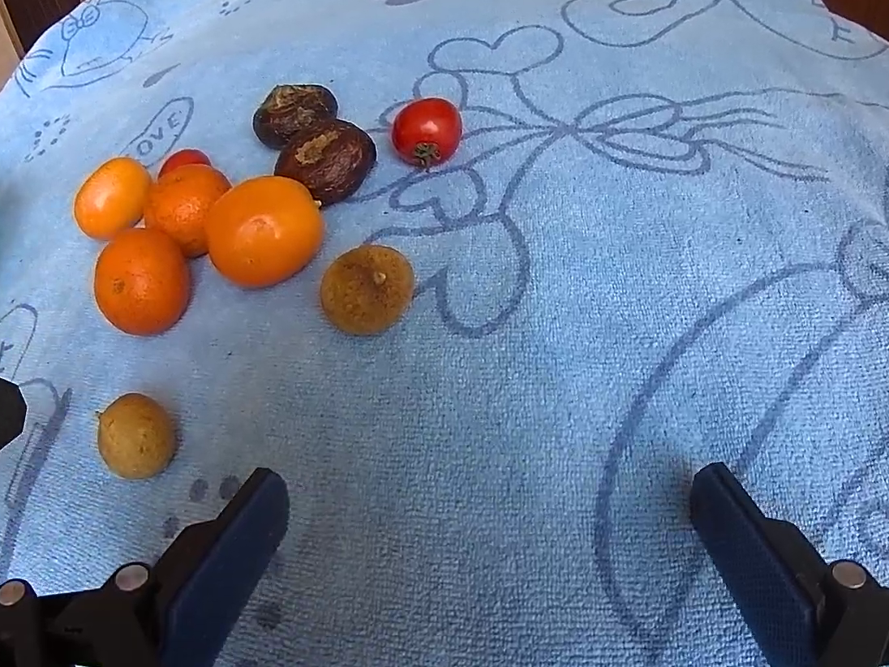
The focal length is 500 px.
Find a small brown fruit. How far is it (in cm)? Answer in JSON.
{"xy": [368, 285], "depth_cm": 13.4}
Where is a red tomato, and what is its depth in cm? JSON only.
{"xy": [427, 127], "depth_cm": 17.8}
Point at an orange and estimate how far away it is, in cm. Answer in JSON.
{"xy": [264, 230], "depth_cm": 14.5}
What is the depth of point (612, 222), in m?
0.165
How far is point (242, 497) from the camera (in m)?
0.089
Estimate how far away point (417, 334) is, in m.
0.145
